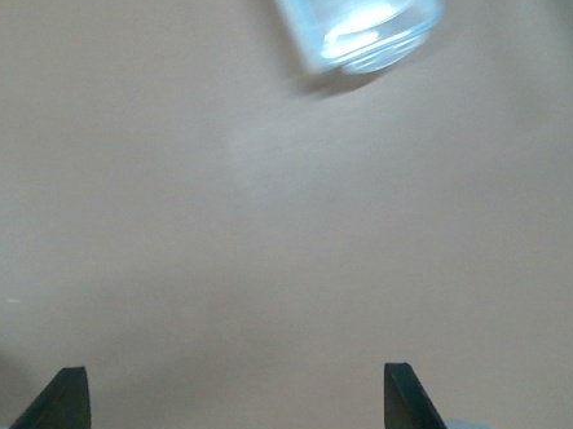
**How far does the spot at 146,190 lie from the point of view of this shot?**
509 mm

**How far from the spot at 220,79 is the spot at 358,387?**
358 mm

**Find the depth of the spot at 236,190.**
521 mm

